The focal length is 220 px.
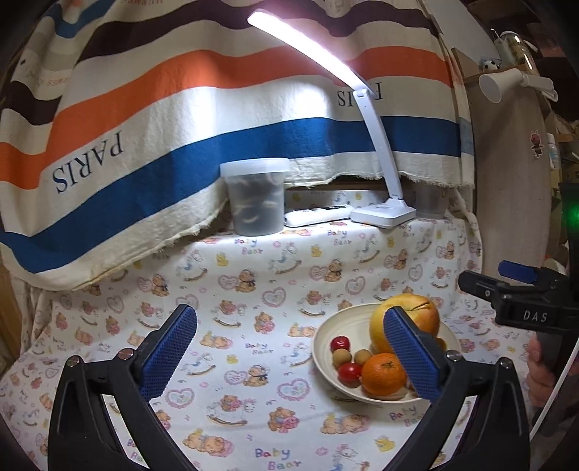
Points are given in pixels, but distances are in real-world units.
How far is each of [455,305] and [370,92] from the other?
1.429 feet

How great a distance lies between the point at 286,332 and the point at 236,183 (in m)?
0.228

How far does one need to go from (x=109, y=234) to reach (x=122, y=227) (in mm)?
23

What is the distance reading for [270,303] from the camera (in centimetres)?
32.6

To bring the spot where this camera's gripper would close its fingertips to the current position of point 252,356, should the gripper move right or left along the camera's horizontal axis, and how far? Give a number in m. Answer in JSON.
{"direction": "left", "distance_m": 0.048}

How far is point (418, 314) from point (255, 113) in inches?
14.74

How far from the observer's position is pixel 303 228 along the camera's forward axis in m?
0.334

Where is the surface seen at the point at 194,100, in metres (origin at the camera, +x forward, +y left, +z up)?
(0.228, 0.123, 0.184)

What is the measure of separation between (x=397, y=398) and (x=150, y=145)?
0.407 meters

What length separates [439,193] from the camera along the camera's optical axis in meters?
0.363

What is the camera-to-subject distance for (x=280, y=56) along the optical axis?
27.4cm

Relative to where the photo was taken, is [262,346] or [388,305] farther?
[262,346]

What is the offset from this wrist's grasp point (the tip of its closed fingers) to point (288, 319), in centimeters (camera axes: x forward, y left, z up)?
(19.9, 0.0, -8.4)

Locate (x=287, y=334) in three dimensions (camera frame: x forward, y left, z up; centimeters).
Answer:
(31.3, 0.1, -13.8)

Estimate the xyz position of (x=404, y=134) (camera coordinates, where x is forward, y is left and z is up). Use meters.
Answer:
(0.308, -0.196, 0.181)

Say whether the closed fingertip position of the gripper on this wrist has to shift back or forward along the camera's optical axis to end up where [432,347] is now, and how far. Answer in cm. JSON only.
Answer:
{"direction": "back", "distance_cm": 6.4}

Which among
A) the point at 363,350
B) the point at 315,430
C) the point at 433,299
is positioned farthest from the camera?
the point at 433,299

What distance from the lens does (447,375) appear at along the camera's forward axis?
52 millimetres

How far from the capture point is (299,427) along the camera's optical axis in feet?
0.519

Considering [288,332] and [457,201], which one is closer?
[288,332]

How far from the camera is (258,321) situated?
0.320 m

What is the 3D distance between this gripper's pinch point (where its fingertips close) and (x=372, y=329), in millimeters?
153

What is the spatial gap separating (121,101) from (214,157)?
6.75 inches

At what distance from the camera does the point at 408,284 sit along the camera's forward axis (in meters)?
0.368

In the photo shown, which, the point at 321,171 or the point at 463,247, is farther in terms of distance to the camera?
the point at 463,247

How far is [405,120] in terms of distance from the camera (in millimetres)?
296

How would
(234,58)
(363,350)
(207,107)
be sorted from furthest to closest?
1. (234,58)
2. (207,107)
3. (363,350)
